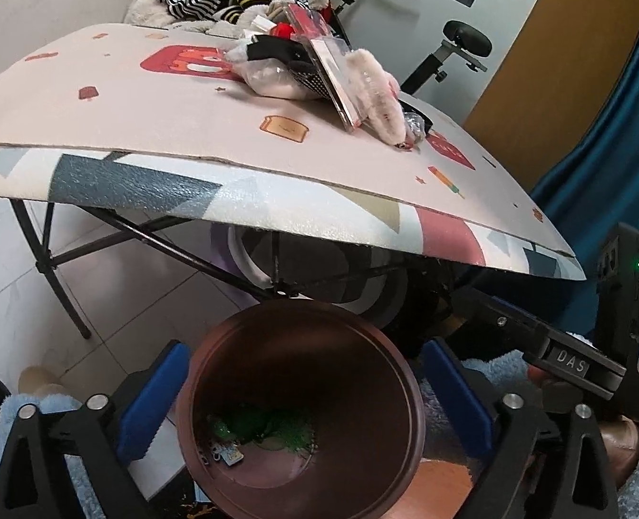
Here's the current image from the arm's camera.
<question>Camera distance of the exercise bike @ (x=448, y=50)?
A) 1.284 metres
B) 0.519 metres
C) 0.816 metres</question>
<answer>C</answer>
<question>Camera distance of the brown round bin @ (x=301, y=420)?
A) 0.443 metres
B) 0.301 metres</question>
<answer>A</answer>
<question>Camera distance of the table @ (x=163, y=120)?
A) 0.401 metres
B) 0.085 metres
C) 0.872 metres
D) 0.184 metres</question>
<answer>D</answer>
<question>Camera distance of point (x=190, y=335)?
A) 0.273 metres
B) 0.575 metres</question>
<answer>B</answer>
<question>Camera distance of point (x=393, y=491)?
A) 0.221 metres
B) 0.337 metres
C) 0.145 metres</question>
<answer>A</answer>
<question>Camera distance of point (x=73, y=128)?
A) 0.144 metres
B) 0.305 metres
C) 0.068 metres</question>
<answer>A</answer>
